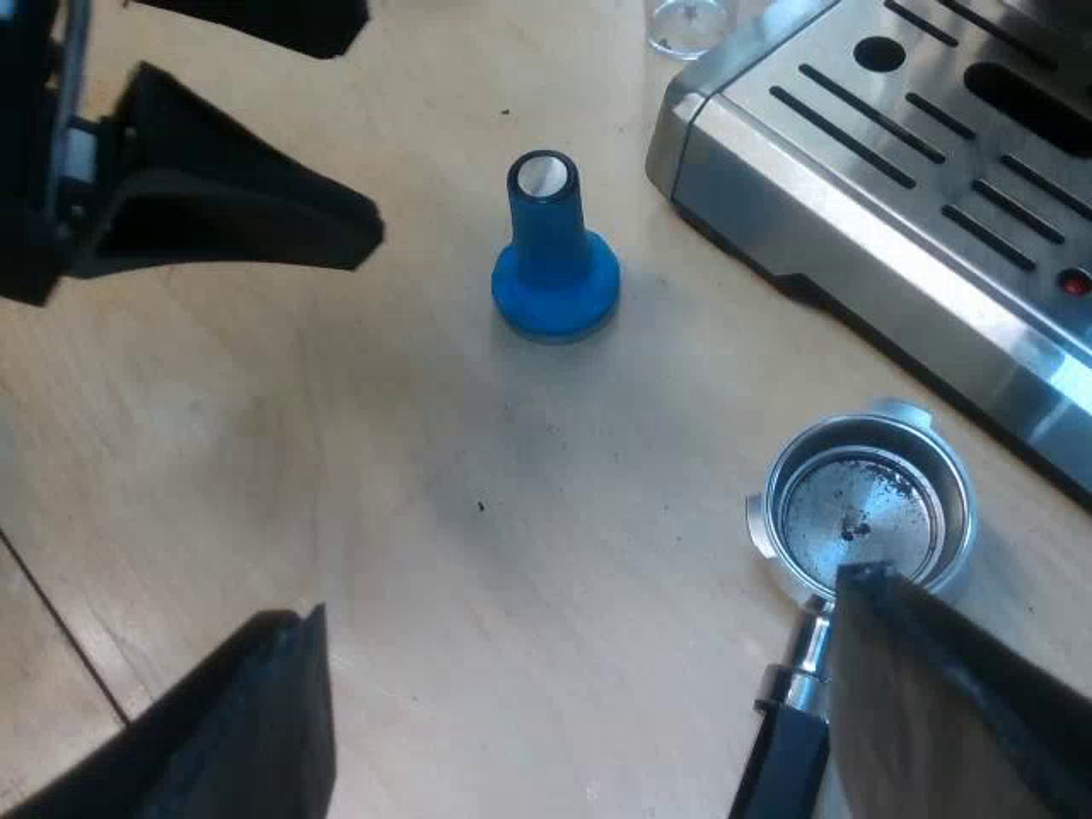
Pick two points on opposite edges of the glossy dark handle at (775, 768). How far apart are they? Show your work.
Physical span: about 2.0 cm
Opposite edges: (750, 759), (819, 783)
Apparent span = sqrt((819 - 750)^2 + (783 - 759)^2) = 73 px
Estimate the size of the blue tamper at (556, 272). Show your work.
Physical span: about 7.3 cm
Opposite edges: (556, 152), (556, 340)
Apparent span = 340 - 152 = 188 px
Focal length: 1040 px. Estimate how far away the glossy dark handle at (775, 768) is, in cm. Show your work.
Distance = focal length * physical span / apparent span = 1040 * 2.0 / 73 = 28.5 cm
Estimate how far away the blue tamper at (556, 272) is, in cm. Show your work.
Distance = focal length * physical span / apparent span = 1040 * 7.3 / 188 = 40.4 cm
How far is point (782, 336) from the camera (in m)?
0.405
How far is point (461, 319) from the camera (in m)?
0.421
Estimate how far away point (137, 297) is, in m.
0.439
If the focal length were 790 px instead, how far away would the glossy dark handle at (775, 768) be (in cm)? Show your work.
Distance = focal length * physical span / apparent span = 790 * 2.0 / 73 = 21.6 cm
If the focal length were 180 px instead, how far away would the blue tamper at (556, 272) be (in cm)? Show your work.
Distance = focal length * physical span / apparent span = 180 * 7.3 / 188 = 7.0 cm
